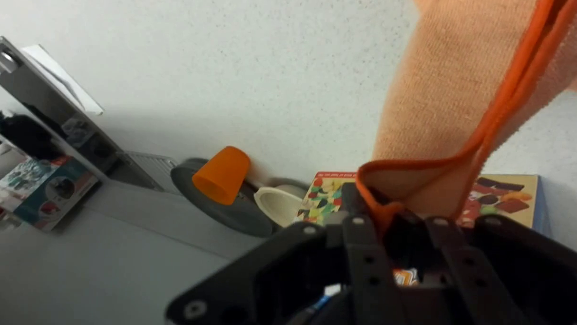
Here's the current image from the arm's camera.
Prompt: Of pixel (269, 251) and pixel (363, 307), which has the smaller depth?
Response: Pixel (363, 307).

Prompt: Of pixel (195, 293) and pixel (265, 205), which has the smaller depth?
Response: Pixel (195, 293).

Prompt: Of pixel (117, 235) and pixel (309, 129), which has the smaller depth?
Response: Pixel (309, 129).

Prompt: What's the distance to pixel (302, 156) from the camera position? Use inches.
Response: 20.6 inches.

